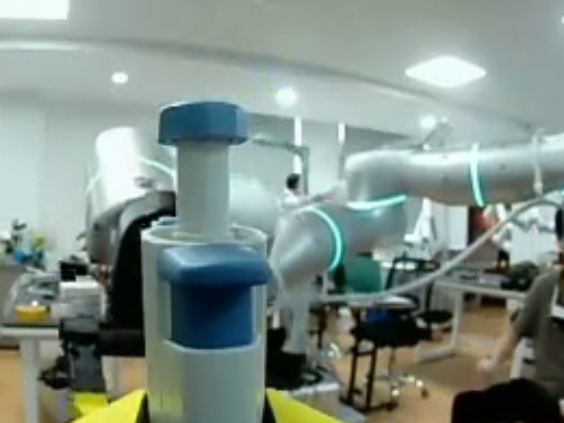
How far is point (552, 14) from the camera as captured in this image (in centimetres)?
270.9

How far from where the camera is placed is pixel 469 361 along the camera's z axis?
12.261ft

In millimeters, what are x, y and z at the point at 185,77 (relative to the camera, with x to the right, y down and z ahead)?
(-917, -1329, 4326)

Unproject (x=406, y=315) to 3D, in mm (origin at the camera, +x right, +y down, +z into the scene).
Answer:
(868, 698, 3027)

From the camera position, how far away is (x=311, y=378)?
94.48 inches

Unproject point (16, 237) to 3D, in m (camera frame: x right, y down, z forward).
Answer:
(-2.259, 0.220, 3.476)

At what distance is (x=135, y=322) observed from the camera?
0.278 m

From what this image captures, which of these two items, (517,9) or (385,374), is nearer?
(517,9)

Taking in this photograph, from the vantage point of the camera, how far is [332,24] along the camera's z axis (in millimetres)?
3377

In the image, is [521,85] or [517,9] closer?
[517,9]

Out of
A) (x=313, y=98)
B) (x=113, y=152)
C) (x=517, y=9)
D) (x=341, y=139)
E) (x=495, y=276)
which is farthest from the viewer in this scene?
(x=341, y=139)

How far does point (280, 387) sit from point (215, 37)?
2770 millimetres

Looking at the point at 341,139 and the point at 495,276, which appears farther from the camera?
the point at 341,139

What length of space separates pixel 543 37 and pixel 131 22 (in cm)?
330.0

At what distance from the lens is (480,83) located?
14.805 ft

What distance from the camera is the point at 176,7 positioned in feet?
9.859

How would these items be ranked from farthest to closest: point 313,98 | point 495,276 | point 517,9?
point 313,98, point 495,276, point 517,9

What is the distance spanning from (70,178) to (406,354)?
3917mm

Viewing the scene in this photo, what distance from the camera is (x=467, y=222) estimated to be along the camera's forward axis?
634.9 centimetres

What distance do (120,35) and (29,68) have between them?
105.4cm

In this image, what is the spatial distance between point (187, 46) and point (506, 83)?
10.791 feet

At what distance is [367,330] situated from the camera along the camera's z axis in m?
2.894

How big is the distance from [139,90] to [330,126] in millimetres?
2775
